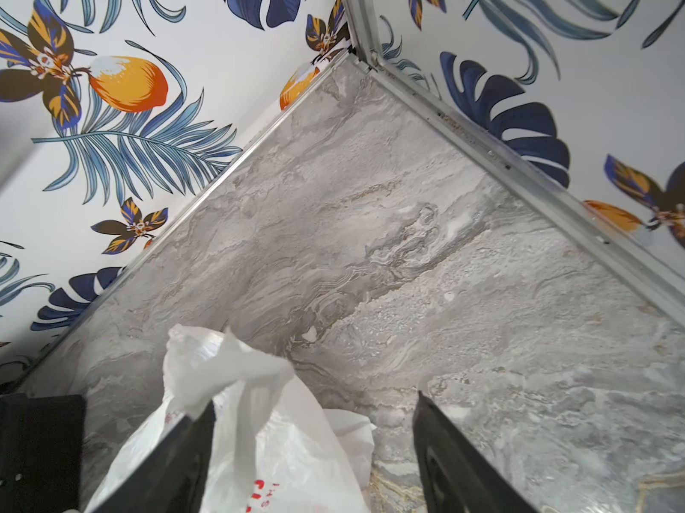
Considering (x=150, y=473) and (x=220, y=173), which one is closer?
(x=150, y=473)

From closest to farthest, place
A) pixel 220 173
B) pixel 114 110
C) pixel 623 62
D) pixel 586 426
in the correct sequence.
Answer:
1. pixel 623 62
2. pixel 586 426
3. pixel 114 110
4. pixel 220 173

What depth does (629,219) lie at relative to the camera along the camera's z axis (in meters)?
0.31

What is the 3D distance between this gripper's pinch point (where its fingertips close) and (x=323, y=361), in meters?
0.28

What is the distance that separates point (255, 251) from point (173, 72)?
259 millimetres

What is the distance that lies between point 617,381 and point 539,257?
0.12 metres

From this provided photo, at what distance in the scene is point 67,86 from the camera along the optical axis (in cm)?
31.0

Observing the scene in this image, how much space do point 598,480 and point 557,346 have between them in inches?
4.11

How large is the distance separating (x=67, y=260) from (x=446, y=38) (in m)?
0.67

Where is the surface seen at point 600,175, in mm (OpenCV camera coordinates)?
(255, -76, 313)

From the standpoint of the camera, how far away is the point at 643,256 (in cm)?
30.3

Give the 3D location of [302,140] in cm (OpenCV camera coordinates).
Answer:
(-7.0, -18.1, 47.3)

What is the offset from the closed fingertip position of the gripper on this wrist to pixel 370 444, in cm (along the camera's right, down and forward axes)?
(3.8, 14.6, 23.3)

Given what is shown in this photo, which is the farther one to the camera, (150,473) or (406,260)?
(406,260)

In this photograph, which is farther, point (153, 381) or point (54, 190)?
point (153, 381)

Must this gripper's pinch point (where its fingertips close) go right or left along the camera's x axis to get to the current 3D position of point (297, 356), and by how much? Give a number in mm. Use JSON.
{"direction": "left", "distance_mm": 53}

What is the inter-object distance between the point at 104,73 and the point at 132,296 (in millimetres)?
348

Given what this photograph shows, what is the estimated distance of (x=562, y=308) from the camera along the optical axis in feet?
1.03

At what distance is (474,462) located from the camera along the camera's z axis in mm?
70

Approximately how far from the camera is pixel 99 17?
11.40 inches

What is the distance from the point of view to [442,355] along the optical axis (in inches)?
13.13

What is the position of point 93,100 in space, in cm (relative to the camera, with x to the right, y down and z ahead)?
(-32.1, -18.7, 33.5)

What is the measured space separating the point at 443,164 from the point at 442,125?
0.06m

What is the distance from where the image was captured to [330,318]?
38.1cm

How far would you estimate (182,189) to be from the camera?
0.51m

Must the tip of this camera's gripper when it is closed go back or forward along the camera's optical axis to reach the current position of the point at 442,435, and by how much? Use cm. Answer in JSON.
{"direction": "back", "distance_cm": 1.7}

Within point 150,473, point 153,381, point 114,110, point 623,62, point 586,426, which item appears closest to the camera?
point 150,473
